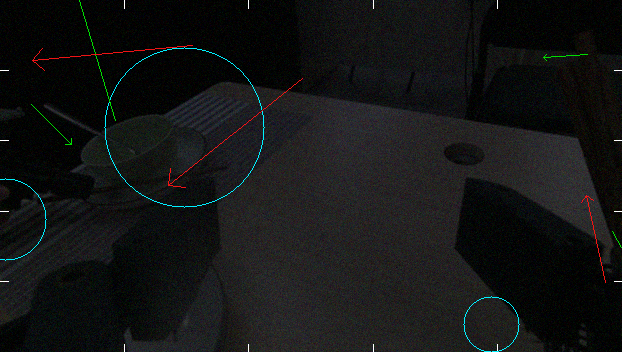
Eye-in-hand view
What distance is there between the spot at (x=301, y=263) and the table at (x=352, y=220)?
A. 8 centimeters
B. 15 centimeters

A. 8 centimeters

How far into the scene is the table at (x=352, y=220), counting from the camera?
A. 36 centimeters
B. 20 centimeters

A. 36 centimeters

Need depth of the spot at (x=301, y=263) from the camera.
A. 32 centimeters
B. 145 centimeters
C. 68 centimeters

A. 32 centimeters

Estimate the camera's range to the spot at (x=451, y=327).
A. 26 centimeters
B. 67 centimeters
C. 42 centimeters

A. 26 centimeters

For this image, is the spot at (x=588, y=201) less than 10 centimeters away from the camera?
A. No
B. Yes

A. No

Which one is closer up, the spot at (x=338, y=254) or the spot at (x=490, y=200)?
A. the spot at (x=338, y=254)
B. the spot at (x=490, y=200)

B. the spot at (x=490, y=200)

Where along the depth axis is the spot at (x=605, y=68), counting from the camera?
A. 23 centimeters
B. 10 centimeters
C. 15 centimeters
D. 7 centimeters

C. 15 centimeters

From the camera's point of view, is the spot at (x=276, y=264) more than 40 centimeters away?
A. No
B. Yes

A. No

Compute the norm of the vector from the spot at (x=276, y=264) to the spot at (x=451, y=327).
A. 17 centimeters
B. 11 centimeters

A. 17 centimeters

